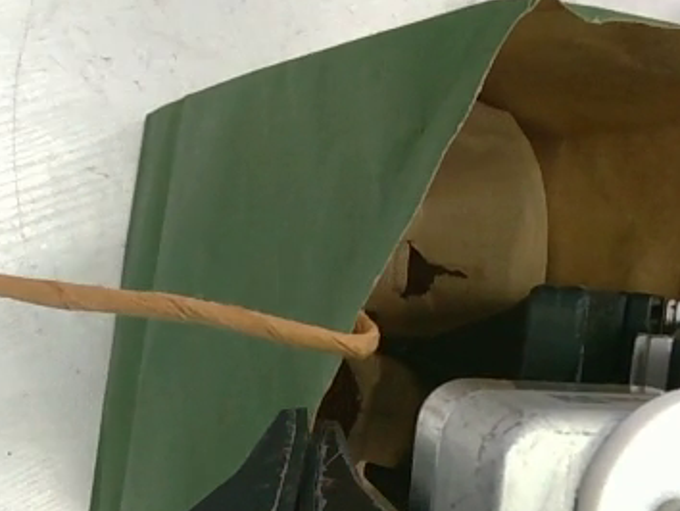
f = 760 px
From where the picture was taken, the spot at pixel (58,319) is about 35.6 cm away.
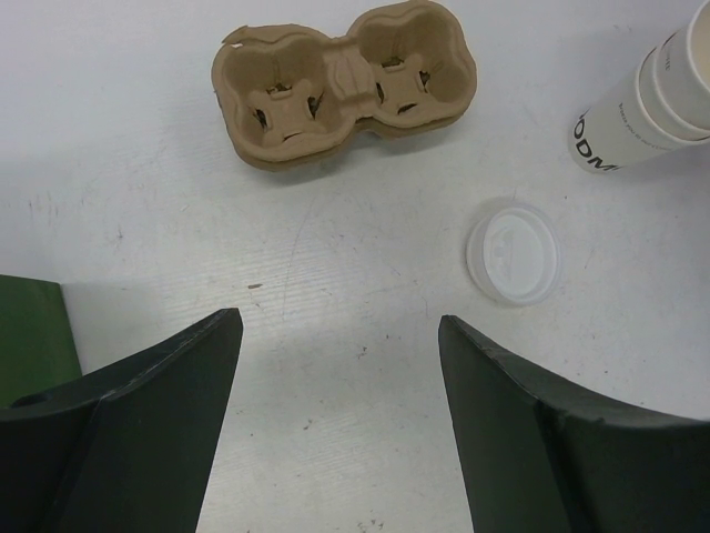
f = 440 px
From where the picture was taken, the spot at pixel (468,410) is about 11.0 cm away.
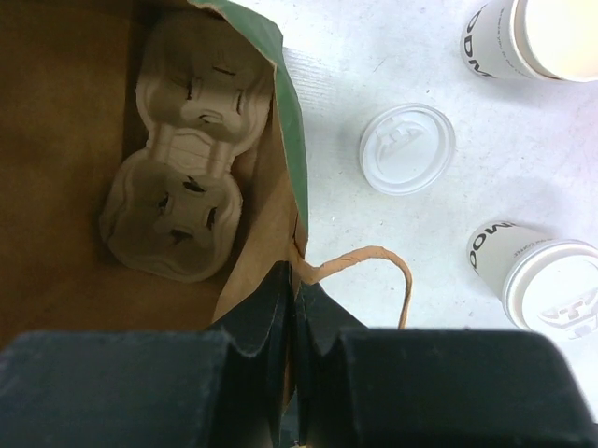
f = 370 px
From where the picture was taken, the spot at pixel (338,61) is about 35.1 cm away.
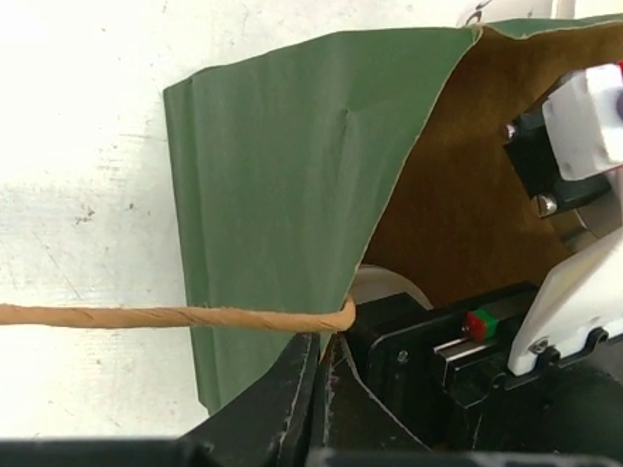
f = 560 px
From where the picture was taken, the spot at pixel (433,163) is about 26.9 cm away.
